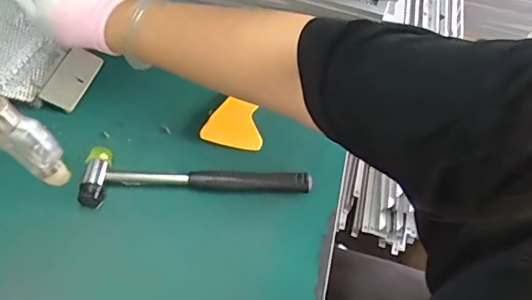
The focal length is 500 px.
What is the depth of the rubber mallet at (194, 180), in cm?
54.7
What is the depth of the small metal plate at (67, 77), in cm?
62.3
